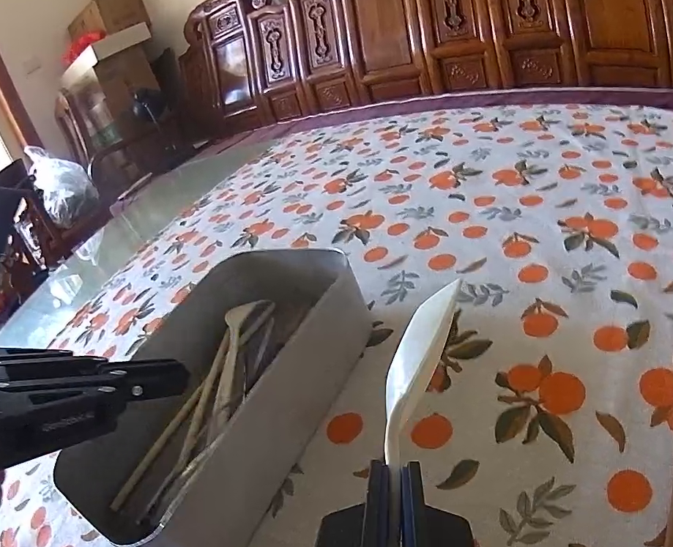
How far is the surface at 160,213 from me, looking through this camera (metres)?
0.769 metres
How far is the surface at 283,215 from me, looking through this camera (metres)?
0.512 metres
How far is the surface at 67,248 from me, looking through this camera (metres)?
1.582 metres
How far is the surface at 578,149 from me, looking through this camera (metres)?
0.426 metres
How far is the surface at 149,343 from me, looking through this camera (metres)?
0.281 metres
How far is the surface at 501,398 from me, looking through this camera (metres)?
0.210 metres
